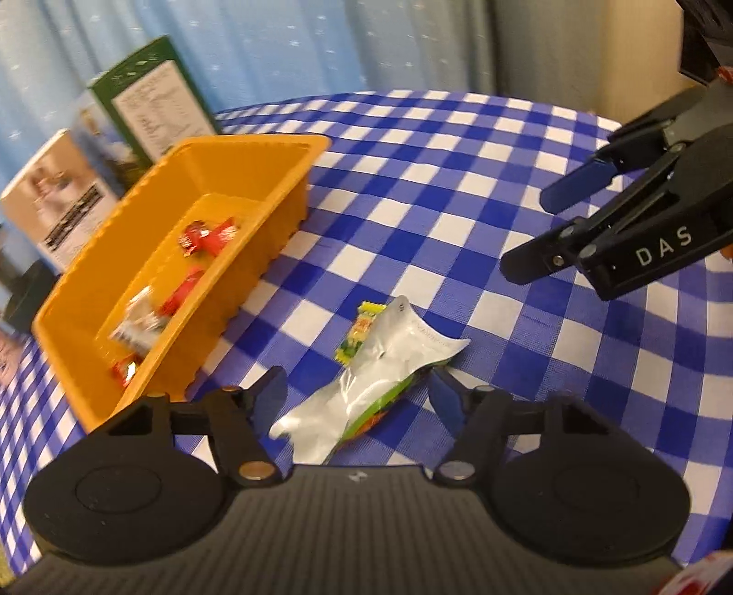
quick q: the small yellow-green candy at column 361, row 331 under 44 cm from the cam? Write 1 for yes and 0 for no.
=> 1
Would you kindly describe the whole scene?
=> A table is covered with a blue and white checkered cloth, and a yellow-orange bin holding a few red and silvery wrapped pieces sits on the left. In front of the black gripper lies a shiny silvery wrapper with a small yellow and green wrapped piece beside it, while another black robot arm reaches in from the right. Printed cards or boxes stand behind the bin, and light blue curtain-like fabric hangs in the background.
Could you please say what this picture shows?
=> A black robot gripper is positioned over a wrapped item on a checkered tablecloth, with an open bin of small wrapped items nearby and part of another robot arm at the right.
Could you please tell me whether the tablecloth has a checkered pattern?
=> Yes, it does.
